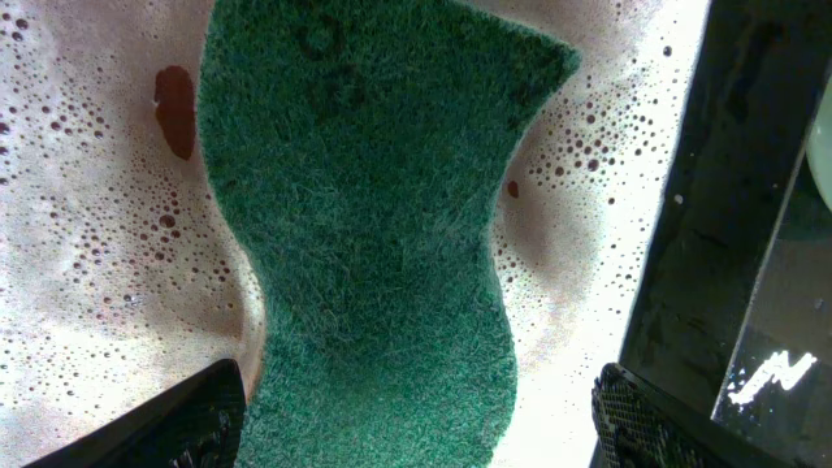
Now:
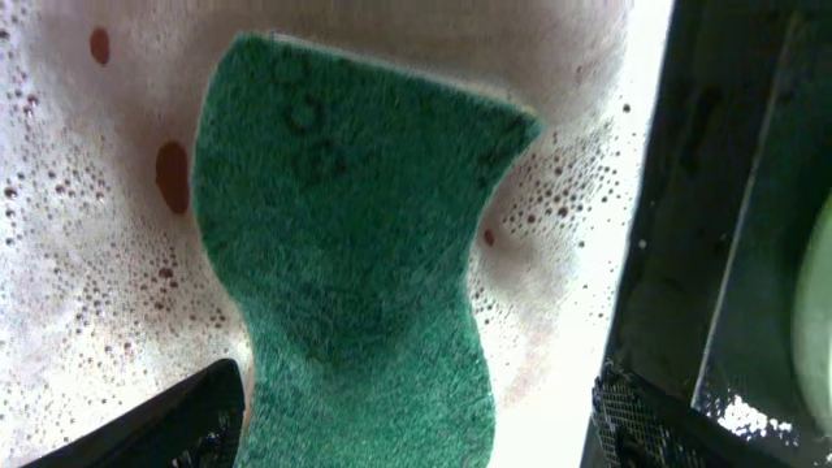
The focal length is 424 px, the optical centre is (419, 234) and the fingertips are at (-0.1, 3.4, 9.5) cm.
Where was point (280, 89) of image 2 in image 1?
[293, 5]
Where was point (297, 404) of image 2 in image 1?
[310, 359]
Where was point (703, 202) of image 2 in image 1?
[752, 150]
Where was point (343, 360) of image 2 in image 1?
[360, 312]
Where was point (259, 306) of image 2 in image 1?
[270, 253]
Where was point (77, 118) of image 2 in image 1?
[71, 47]
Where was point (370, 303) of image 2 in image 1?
[390, 251]
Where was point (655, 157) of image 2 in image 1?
[697, 105]
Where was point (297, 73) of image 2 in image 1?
out of view
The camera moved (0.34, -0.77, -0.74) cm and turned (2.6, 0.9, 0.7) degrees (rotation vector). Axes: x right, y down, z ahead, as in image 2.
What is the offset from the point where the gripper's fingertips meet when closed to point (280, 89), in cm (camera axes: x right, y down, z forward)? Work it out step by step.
Match in image 1: (293, 5)
Lens distortion: small
Without the rotation = (293, 5) rotated by (-2.6, -0.9, -0.7) degrees = (286, 30)
Shift in y = 30 − 89 = -59 px
Pixels from centre = 30 − 234 = -204 px
Depth = (focal length × move down − pixels from centre × move ahead) ÷ shift = (424 × (-0.77) − (-204) × (-0.74)) ÷ (-59) = (-326.48 − 150.96) ÷ (-59) = -477.44 ÷ (-59) = 8.1 cm
Right of the camera = (x − centre x) × depth ÷ focal length = (280 − 419) × 8.1 ÷ 424 = -2.7 cm
Down from the camera = (y − centre y) × depth ÷ focal length = (89 − 234) × 8.1 ÷ 424 = -2.8 cm
Offset = (right, down, depth) − fingertips = (-2.7, -2.8, 8.1) − (-0.1, 3.4, 9.5) = (-2.6, -6.2, -1.4) cm
Would closing now pinch that exact spot? no
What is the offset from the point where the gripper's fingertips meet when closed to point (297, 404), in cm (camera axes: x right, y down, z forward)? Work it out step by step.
Match in image 1: (310, 359)
Lens distortion: small
Without the rotation = (310, 359) rotated by (-2.6, -0.9, -0.7) degrees = (303, 382)
Shift in y = 382 − 404 = -22 px
Pixels from centre = 382 − 234 = 148 px
Depth = (focal length × move down − pixels from centre × move ahead) ÷ shift = (424 × (-0.77) − 148 × (-0.74)) ÷ (-22) = (-326.48 − (-109.52)) ÷ (-22) = -216.96 ÷ (-22) = 9.9 cm
Right of the camera = (x − centre x) × depth ÷ focal length = (297 − 419) × 9.9 ÷ 424 = -2.8 cm
Down from the camera = (y − centre y) × depth ÷ focal length = (404 − 234) × 9.9 ÷ 424 = 4.0 cm
Offset = (right, down, depth) − fingertips = (-2.8, 4.0, 9.9) − (-0.1, 3.4, 9.5) = (-2.7, 0.6, 0.4) cm
Would closing now pinch that exact spot? maybe
